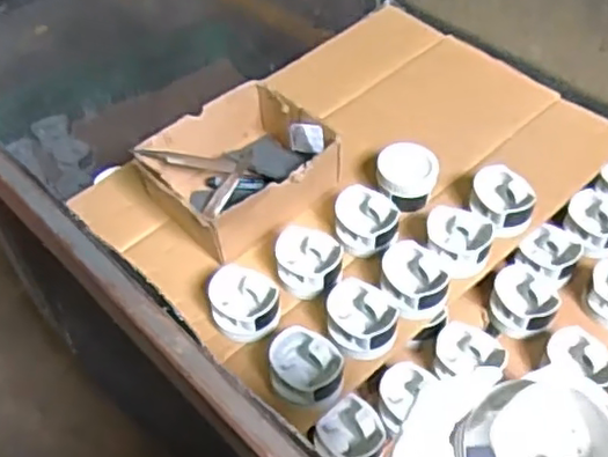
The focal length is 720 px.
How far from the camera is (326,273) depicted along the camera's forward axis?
82.2cm

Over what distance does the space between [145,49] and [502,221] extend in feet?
1.67

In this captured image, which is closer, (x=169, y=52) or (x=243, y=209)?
(x=243, y=209)

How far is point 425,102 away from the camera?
40.57 inches

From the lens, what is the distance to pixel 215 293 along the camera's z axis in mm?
797

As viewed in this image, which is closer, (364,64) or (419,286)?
(419,286)

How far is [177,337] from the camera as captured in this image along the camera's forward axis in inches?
18.64

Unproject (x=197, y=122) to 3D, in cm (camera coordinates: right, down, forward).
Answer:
(-13.3, -13.3, 90.3)

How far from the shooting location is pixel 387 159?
0.90m

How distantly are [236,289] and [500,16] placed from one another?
58.0 cm

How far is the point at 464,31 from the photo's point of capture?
1.12 metres

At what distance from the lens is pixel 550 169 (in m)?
0.95

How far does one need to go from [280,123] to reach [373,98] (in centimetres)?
14.8

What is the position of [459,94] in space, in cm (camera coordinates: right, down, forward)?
(21.9, -19.0, 103.4)

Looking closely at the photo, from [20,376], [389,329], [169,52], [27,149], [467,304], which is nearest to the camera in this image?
[389,329]

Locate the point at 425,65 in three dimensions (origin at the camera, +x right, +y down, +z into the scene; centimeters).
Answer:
(17.9, -24.0, 107.5)

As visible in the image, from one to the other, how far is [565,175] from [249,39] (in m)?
0.75

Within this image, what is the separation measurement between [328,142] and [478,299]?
263 mm

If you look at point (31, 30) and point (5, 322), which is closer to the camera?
point (31, 30)

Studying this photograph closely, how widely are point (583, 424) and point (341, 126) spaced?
0.66 meters

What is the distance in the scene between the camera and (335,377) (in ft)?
2.41

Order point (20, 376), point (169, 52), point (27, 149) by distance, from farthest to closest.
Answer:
point (27, 149) → point (20, 376) → point (169, 52)

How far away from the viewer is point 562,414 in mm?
397
